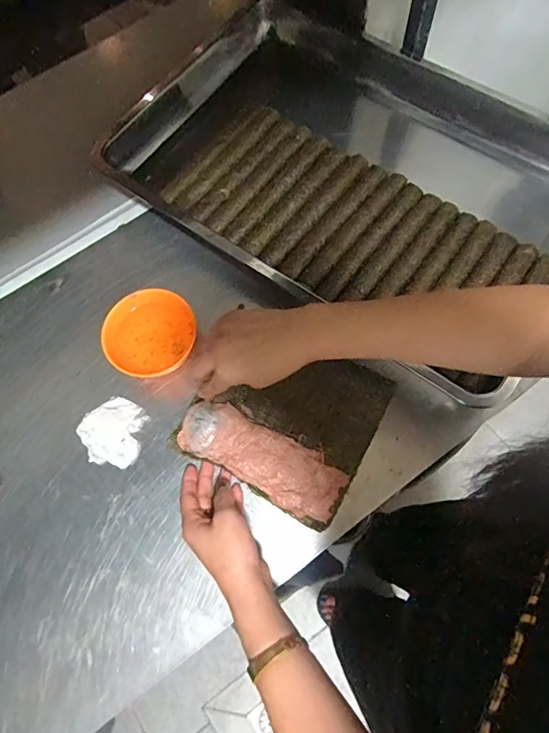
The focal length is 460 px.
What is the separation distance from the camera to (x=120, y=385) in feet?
1.781

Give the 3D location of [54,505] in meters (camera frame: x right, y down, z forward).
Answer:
(-0.240, 0.152, 0.501)

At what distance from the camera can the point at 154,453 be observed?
0.518m

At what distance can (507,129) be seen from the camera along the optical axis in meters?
0.610

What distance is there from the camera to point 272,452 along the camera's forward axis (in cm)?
49.8

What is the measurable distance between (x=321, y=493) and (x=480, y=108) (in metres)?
0.536

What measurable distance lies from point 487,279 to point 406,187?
0.155 m

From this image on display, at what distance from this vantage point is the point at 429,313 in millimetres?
360

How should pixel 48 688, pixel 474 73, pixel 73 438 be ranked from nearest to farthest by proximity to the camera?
pixel 48 688
pixel 73 438
pixel 474 73

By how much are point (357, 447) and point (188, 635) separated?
10.10 inches

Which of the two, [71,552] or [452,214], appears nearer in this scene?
[71,552]

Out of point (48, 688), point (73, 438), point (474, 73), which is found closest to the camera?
point (48, 688)

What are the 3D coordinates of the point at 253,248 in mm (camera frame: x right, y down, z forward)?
(-26, -144, 569)

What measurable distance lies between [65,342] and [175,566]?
30.0cm

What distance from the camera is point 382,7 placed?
25.79 inches

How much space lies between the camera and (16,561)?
1.568ft

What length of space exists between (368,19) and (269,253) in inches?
15.80

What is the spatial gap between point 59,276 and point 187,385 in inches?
9.18

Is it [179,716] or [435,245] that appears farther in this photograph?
[179,716]

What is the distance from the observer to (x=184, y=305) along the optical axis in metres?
0.537

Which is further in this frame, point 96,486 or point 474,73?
point 474,73

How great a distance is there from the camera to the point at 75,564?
0.477m

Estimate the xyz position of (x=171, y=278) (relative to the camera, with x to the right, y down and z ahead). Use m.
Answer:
(-0.133, -0.113, 0.596)
